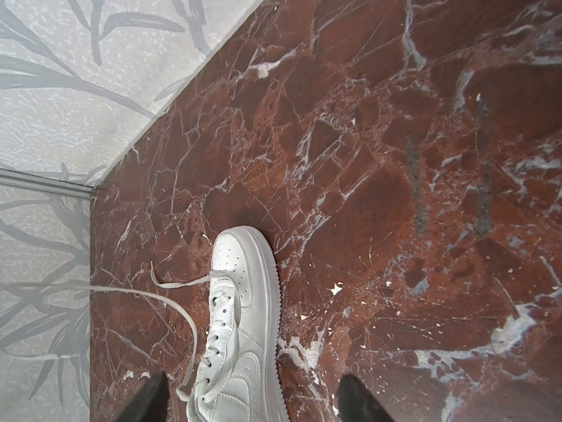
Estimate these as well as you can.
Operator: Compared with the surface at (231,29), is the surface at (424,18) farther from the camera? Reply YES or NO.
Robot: NO
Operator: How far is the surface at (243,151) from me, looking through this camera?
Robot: around 16.1 inches
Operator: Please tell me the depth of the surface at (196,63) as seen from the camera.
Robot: around 21.1 inches
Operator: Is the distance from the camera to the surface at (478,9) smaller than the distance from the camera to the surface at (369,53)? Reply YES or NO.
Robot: YES
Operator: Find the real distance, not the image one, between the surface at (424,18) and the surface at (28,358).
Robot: around 37.5 inches
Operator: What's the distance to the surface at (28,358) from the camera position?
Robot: around 23.5 inches
